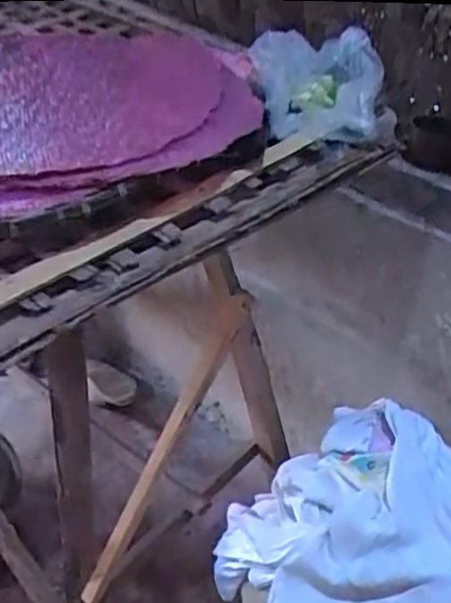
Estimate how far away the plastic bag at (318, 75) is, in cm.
72.6
